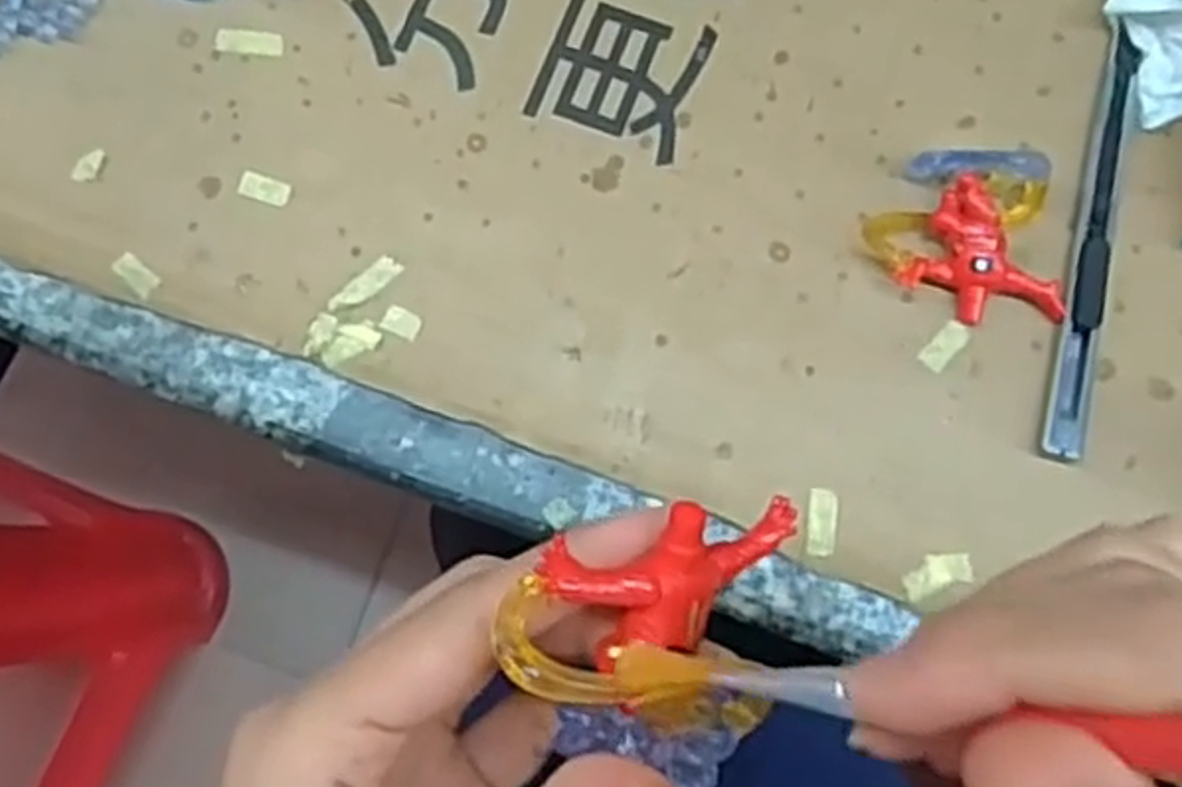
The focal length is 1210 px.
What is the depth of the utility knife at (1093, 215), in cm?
36.2
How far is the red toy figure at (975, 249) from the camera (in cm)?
35.6
